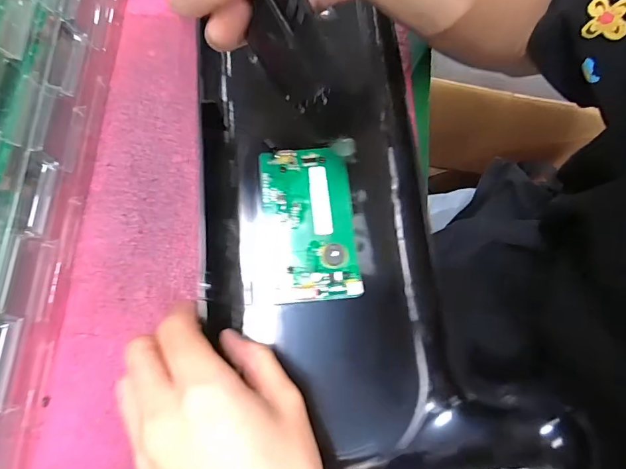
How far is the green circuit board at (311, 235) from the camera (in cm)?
27.6
